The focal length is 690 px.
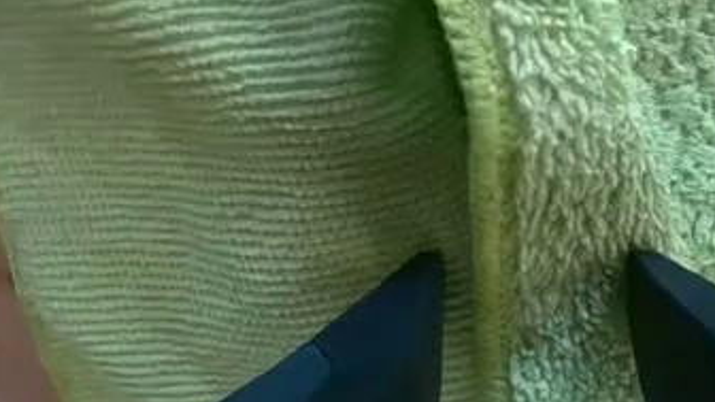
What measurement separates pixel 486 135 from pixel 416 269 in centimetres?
2.1

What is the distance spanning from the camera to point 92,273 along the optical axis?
129 mm

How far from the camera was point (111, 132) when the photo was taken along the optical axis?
0.121 meters

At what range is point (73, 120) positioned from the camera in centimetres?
12.1

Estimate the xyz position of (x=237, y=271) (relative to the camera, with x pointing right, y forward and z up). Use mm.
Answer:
(-20, 122, -12)

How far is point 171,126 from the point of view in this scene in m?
0.117

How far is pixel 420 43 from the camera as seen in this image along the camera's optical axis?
10.6 centimetres

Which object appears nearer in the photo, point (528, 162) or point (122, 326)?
point (528, 162)

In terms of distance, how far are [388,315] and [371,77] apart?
0.042m

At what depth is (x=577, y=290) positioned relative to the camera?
0.340 ft

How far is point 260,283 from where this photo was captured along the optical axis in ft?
0.400

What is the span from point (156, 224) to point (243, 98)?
29mm

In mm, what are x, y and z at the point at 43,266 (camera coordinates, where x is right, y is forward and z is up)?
(-53, 130, -11)

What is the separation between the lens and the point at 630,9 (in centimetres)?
10.3

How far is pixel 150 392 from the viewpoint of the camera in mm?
134

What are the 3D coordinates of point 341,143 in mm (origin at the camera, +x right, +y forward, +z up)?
(-2, 112, 9)

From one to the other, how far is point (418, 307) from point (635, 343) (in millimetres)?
37

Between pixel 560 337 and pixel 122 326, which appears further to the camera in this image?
pixel 122 326

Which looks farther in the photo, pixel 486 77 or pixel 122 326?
pixel 122 326

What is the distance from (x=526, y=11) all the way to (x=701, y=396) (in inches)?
2.09

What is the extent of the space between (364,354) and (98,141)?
0.231 feet
